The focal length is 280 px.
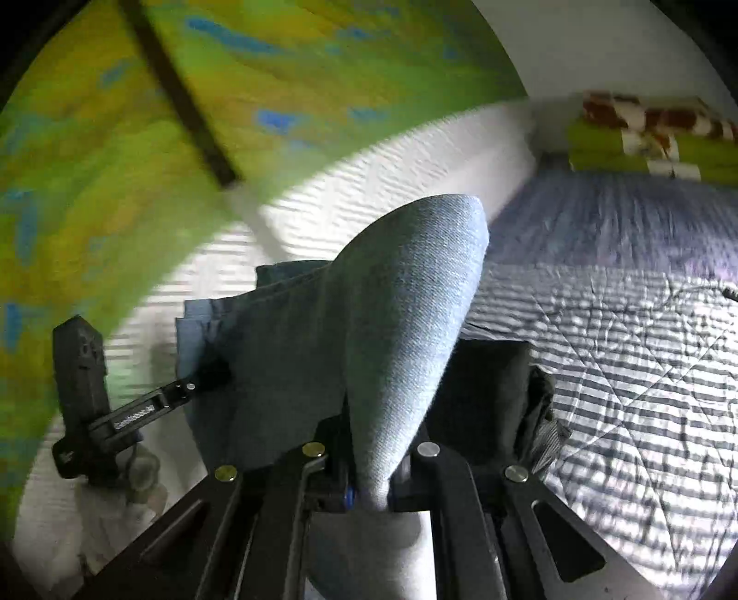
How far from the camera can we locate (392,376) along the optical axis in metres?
0.077

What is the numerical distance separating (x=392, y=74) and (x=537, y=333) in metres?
0.636

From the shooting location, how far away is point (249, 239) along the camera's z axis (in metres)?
0.391

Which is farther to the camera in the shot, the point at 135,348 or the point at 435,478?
the point at 135,348

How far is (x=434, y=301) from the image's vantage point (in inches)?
2.98

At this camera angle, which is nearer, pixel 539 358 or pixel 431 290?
pixel 431 290

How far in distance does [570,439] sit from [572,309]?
239mm

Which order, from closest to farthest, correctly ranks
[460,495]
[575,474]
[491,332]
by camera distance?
[460,495] → [575,474] → [491,332]

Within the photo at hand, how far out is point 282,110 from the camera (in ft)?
1.195

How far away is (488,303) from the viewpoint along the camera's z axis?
20.90 inches

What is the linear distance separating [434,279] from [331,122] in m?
0.488

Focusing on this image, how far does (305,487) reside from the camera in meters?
0.062

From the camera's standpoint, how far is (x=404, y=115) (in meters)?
0.517

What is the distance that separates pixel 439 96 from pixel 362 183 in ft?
1.408

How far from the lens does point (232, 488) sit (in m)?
0.057

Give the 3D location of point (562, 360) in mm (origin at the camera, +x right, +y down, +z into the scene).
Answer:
(286, 69, 338)

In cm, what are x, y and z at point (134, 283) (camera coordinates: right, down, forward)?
(-33.3, -4.3, 30.0)
